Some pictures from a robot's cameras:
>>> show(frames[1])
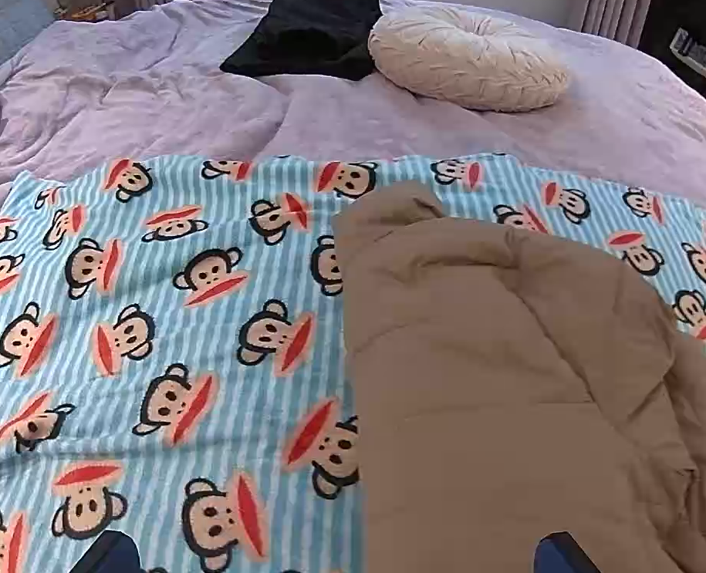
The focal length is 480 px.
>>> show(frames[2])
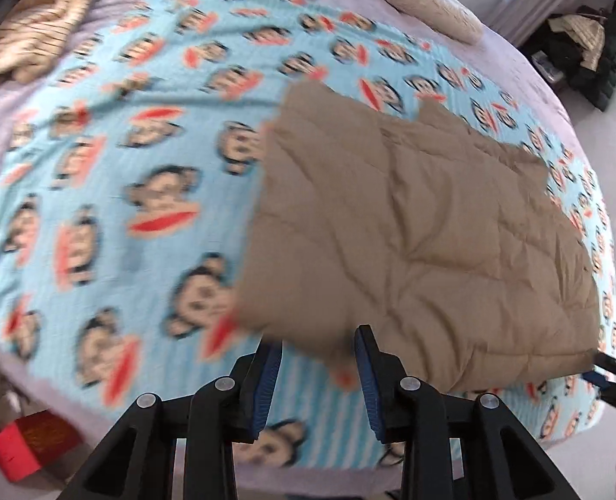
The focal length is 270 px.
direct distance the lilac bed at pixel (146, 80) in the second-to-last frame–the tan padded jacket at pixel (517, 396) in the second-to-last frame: 946 mm
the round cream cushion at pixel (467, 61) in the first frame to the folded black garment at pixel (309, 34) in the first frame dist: 333 mm
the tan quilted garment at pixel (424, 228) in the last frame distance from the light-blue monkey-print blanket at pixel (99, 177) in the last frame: 321 mm
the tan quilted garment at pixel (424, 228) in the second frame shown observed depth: 195 mm
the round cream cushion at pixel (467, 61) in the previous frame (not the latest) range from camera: 699 mm
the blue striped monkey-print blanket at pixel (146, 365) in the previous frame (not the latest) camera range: 414 mm
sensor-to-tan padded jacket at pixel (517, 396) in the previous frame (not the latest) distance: 277 mm
